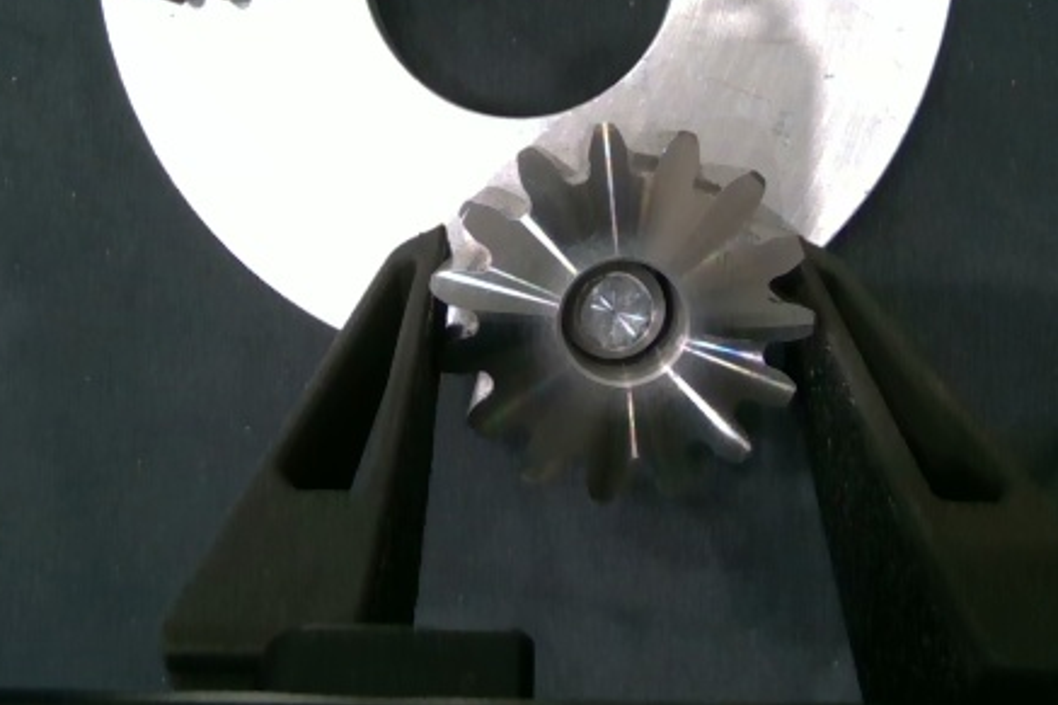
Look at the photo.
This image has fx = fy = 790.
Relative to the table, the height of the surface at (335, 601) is 3 inches.
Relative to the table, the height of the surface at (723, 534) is 0 inches.
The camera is 6 inches above the table.
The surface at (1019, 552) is 3 inches above the table.
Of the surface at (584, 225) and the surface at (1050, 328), the surface at (1050, 328) is lower.
